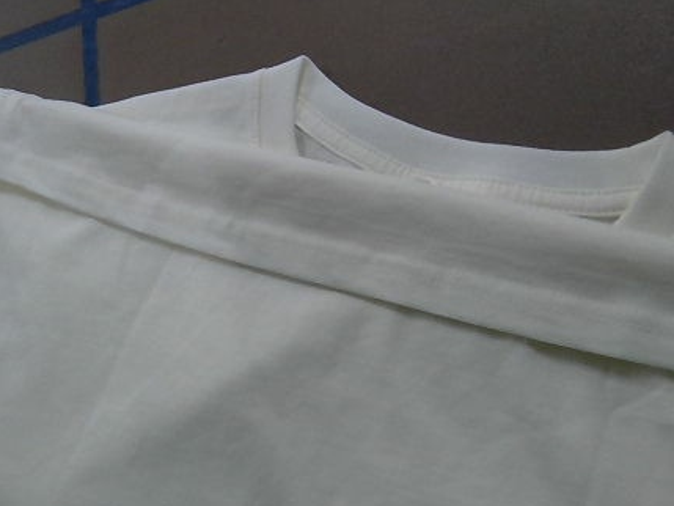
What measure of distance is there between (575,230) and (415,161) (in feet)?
0.246

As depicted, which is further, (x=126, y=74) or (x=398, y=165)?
(x=126, y=74)

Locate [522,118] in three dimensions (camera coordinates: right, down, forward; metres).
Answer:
(0.078, -0.057, 0.322)

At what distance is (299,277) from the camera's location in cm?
33.1

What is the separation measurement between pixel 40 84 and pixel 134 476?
0.225m

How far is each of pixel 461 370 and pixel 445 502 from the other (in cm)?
5.4

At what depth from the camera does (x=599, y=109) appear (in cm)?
31.3

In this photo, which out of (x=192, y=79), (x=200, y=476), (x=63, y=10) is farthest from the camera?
(x=63, y=10)

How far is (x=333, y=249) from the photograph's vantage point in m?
0.329

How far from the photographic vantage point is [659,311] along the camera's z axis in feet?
0.942

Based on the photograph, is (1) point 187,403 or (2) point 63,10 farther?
(2) point 63,10

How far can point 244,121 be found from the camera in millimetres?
354

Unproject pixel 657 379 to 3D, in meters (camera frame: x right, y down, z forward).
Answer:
(0.121, 0.048, 0.285)

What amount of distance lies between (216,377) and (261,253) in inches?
2.40

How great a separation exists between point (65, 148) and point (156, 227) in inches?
2.83

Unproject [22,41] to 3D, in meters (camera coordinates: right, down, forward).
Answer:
(-0.181, -0.122, 0.413)

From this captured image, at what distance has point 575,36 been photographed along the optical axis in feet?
1.056

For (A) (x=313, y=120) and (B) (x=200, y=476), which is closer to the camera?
(B) (x=200, y=476)

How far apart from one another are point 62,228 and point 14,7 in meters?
0.148

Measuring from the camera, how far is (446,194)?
31.7cm

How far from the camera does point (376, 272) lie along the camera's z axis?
32.2cm

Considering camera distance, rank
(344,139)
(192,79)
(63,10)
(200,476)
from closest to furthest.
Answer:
1. (200,476)
2. (344,139)
3. (192,79)
4. (63,10)

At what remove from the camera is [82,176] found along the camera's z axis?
1.219ft
